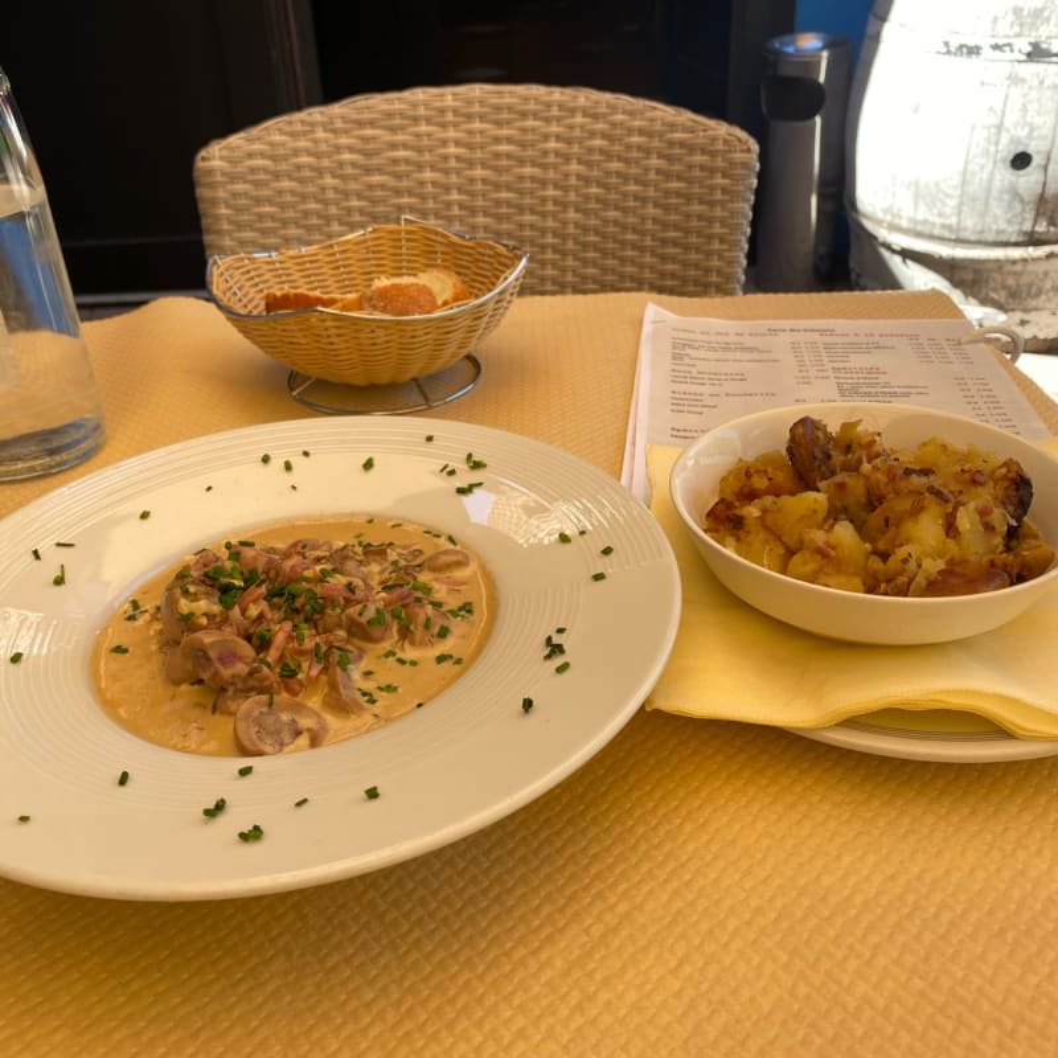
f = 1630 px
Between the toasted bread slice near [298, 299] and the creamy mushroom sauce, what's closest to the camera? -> creamy mushroom sauce
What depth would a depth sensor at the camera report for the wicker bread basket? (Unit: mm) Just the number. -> 958
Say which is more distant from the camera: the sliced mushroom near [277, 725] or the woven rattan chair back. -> woven rattan chair back
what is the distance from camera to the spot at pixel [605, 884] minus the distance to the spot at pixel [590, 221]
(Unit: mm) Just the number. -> -670
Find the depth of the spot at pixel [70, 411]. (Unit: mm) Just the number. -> 969
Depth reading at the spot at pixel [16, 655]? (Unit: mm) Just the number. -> 764
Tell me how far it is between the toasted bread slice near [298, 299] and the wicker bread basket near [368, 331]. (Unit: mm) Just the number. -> 80
